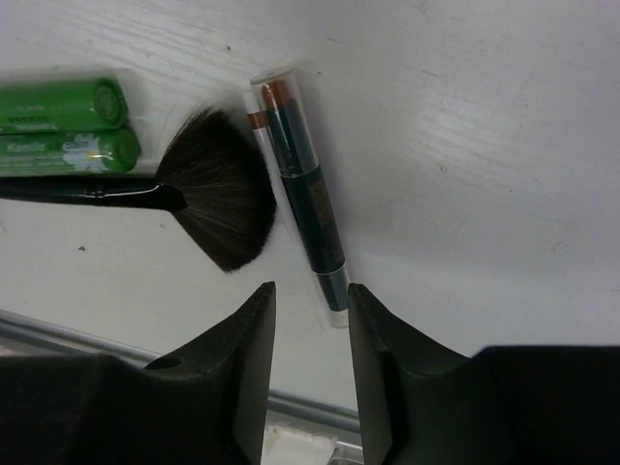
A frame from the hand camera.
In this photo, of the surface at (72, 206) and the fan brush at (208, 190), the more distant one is the surface at (72, 206).
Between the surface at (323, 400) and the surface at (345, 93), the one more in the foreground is the surface at (345, 93).
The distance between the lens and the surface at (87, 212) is 0.189 m.
